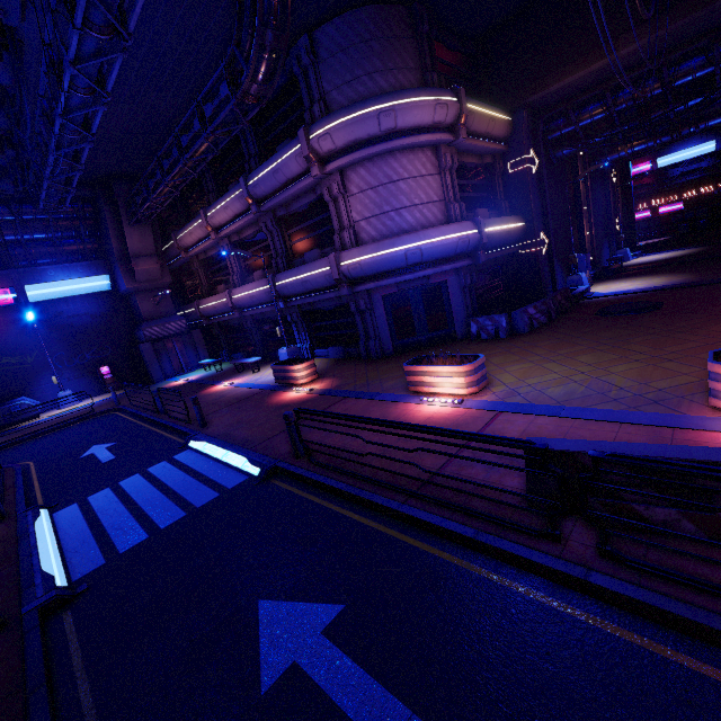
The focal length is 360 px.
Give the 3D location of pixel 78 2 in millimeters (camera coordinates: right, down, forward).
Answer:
(-5724, -7255, 7312)

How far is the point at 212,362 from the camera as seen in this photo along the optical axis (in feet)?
73.5

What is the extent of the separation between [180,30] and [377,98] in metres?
6.89

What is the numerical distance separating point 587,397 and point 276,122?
1666 cm

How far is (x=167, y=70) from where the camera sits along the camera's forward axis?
13.7 metres

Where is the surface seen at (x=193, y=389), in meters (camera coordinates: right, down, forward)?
(-8.84, 1.52, 19.05)

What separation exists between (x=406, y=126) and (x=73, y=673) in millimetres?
15515

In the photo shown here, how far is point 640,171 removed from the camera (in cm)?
4084

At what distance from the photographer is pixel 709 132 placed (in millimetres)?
35844

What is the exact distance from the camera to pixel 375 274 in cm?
1412

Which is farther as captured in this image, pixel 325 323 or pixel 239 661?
pixel 325 323

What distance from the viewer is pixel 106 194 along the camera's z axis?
21.8 m

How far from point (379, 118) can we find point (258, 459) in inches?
463

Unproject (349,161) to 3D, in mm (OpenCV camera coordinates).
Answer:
(-398, -7394, 13406)

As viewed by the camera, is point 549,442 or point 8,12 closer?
point 549,442

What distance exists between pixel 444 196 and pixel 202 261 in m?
17.9

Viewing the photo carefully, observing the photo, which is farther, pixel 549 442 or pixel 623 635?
pixel 549 442

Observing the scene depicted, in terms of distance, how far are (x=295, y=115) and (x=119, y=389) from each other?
21.3m

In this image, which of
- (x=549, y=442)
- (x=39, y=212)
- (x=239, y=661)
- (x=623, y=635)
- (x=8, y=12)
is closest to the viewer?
(x=623, y=635)

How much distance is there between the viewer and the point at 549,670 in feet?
10.3

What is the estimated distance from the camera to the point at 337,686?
3.42 meters

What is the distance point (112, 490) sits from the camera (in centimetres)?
914

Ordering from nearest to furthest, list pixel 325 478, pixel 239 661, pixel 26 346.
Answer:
pixel 239 661 < pixel 325 478 < pixel 26 346
